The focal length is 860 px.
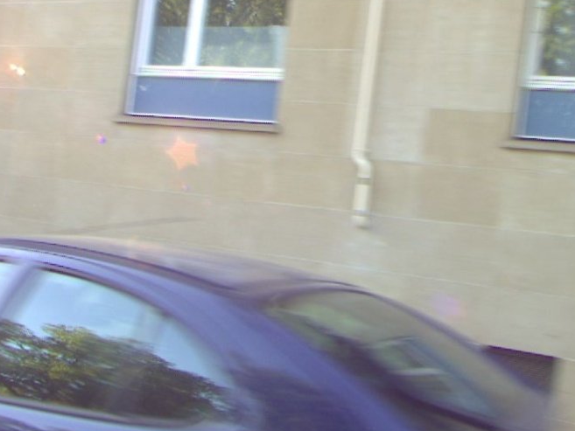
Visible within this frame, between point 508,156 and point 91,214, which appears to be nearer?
point 508,156

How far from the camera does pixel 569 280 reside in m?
6.61

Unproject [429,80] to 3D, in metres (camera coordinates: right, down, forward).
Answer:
(1.18, -1.08, 7.27)

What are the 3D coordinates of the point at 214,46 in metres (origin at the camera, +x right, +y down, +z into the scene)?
(-0.72, -1.60, 8.59)

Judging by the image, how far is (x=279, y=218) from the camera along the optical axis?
7.80m

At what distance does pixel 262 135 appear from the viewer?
7924 millimetres

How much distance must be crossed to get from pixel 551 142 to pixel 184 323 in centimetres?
502

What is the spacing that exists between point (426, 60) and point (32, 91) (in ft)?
14.4

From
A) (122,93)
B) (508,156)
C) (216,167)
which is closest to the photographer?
(508,156)

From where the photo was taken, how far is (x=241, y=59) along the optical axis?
332 inches

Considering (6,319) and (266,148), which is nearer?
(6,319)

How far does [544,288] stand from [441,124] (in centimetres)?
153

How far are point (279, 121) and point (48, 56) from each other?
2.94 m

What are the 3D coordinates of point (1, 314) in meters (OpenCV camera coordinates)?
(-0.94, 0.31, 2.80)

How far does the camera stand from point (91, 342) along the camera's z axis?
4.35m

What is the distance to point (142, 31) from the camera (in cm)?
883

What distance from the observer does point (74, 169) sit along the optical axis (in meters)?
8.94

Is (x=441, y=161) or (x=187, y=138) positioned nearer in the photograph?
(x=441, y=161)

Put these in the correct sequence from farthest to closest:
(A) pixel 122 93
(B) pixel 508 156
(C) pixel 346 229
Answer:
(A) pixel 122 93, (C) pixel 346 229, (B) pixel 508 156

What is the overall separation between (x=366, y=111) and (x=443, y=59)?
0.75 metres

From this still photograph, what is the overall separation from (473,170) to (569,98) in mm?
901

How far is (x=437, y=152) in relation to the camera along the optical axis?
7184mm

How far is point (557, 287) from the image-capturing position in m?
6.64
